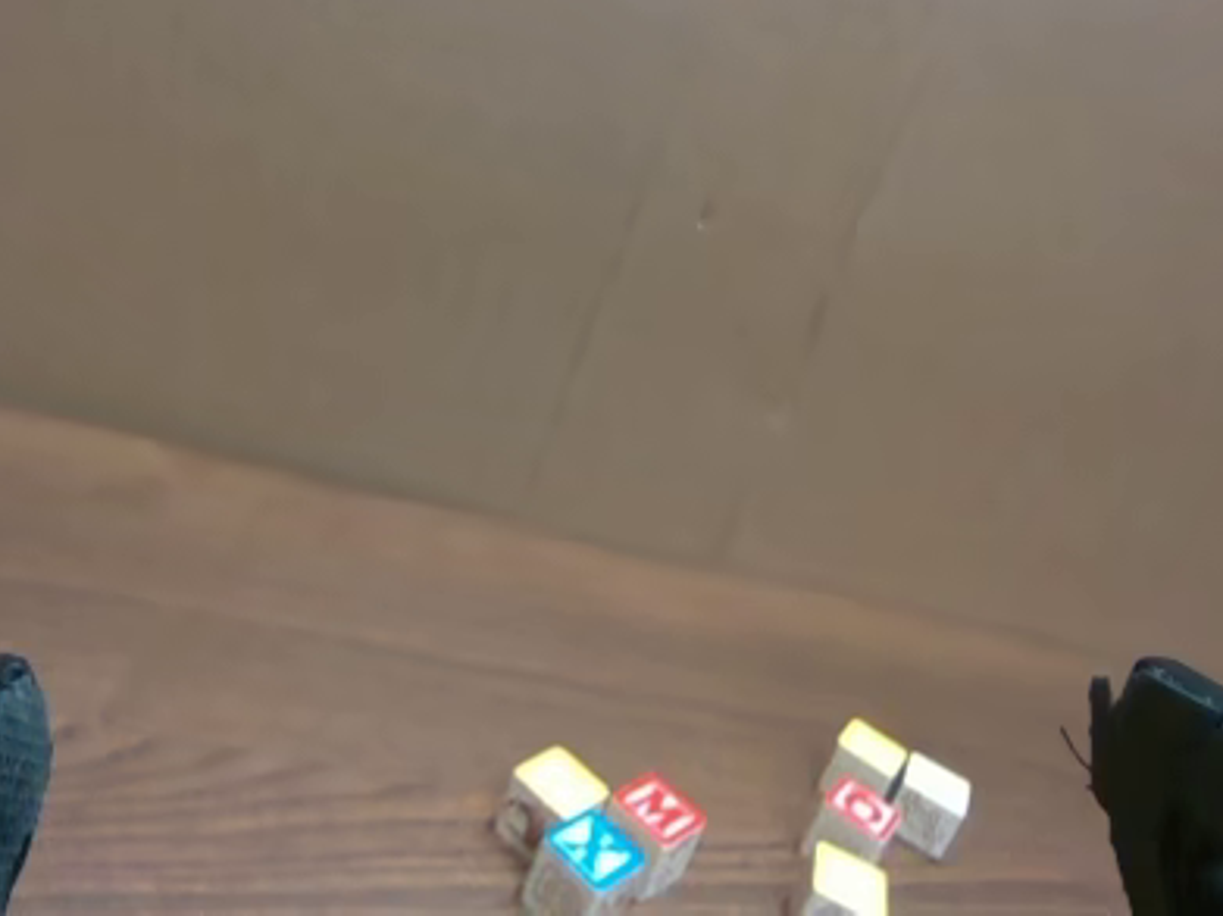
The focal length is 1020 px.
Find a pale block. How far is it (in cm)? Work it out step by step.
Location: (552, 786)
Opposite edges: (498, 830), (583, 767)
Size in pixels = sqrt((583 - 498)^2 + (830 - 767)^2) = 106 px
True size: about 4.2 cm
Distance = focal length * true size / size in pixels = 1020 * 4.2 / 106 = 40.4 cm
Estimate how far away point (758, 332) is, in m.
0.668
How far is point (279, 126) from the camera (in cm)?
58.5
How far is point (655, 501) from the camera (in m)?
0.696
